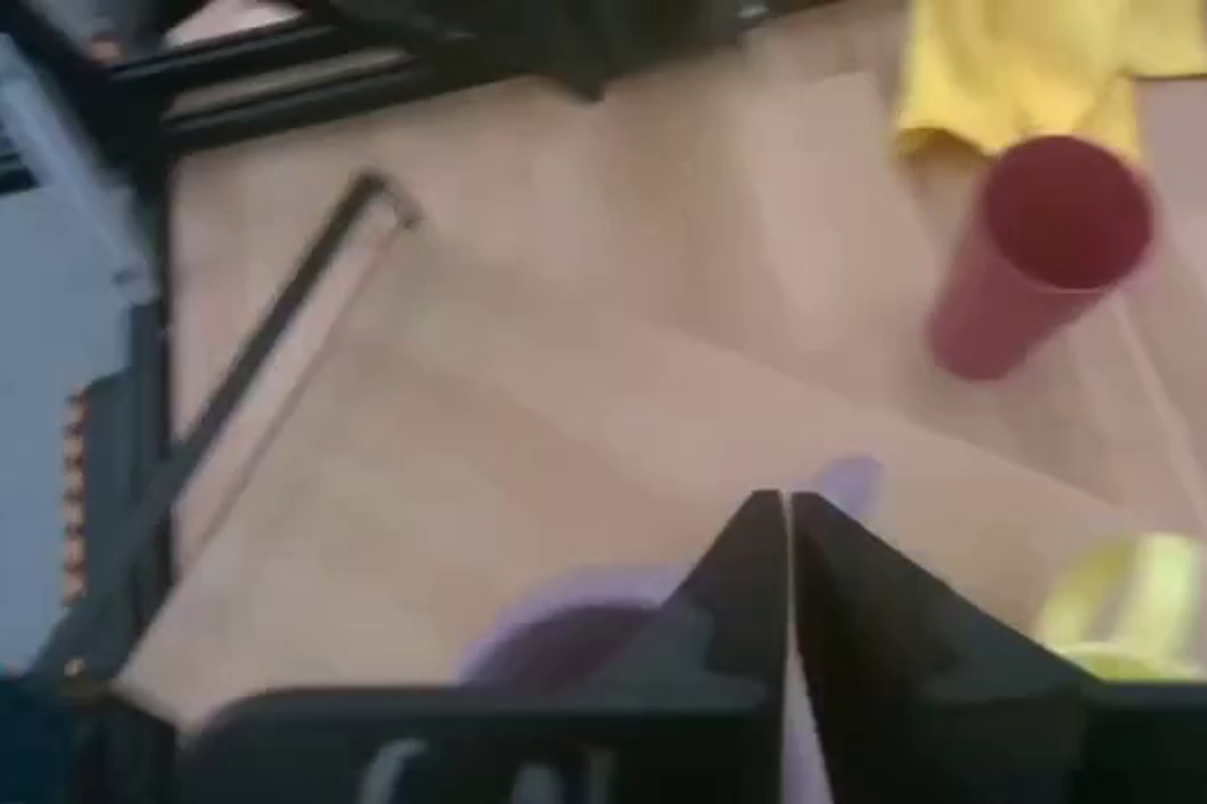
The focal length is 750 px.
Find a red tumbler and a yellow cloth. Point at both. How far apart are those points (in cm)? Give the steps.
Red tumbler: pixel (1052, 243), depth ~ 36.8 cm
Yellow cloth: pixel (1022, 67), depth ~ 47.3 cm
Difference in the image plane ~ 14.0 cm
Depth difference = 47.3 - 36.8 = 10.5 cm
Straight-line distance = sqrt(difference in the image plane**2 + depth difference**2) = sqrt(14.0**2 + 10.5**2) = 17.5 cm
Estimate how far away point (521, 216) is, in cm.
47.7
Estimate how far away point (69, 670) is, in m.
0.239
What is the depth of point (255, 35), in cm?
49.6
